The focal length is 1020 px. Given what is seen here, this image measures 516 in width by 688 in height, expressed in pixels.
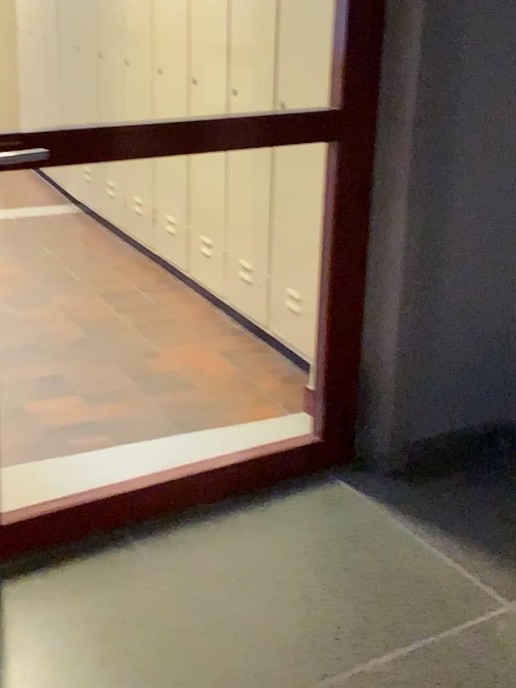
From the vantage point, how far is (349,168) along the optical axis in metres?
2.82

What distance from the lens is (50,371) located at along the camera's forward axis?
12.2 feet

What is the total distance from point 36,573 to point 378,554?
0.88 metres

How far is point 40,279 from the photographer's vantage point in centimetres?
478

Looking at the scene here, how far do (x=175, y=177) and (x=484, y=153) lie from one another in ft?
6.43

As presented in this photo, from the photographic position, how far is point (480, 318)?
3.23 metres

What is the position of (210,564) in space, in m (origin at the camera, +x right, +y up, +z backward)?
(-0.13, -0.55, -2.67)

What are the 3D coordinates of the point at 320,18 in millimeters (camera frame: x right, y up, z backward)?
(213, 1083, -3337)

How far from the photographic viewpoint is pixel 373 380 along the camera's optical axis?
3073mm

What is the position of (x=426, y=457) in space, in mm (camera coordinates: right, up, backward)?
(511, -341, -3221)

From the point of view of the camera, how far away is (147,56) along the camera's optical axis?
4.71 m

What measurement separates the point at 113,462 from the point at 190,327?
1.21 metres

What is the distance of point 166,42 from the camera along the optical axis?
176 inches

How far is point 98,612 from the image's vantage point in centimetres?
246

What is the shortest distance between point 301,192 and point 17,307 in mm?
1399

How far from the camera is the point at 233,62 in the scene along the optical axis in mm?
3890
